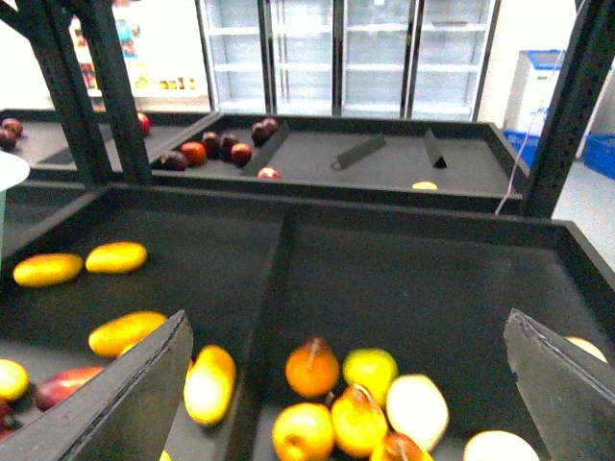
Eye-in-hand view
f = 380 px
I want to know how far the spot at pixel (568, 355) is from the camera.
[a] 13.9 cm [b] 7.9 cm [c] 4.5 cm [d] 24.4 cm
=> [b] 7.9 cm
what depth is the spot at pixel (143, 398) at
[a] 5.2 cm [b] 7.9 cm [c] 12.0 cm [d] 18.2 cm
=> [b] 7.9 cm
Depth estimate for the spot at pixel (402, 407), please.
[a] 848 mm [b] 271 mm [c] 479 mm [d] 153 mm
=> [c] 479 mm
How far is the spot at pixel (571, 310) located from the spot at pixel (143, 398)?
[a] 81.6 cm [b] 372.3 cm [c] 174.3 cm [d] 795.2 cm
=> [a] 81.6 cm
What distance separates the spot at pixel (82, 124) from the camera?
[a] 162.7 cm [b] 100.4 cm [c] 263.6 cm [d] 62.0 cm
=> [b] 100.4 cm
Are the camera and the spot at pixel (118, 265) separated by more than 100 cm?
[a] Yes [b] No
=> [b] No
